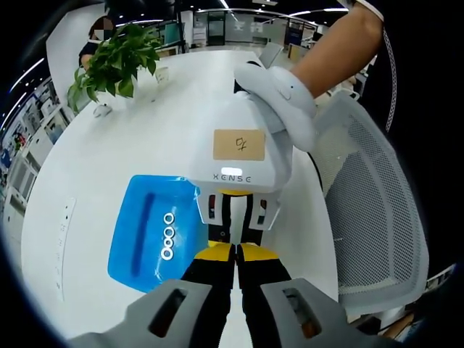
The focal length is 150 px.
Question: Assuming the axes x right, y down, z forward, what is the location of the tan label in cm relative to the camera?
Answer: (-0.1, -1.5, 7.5)

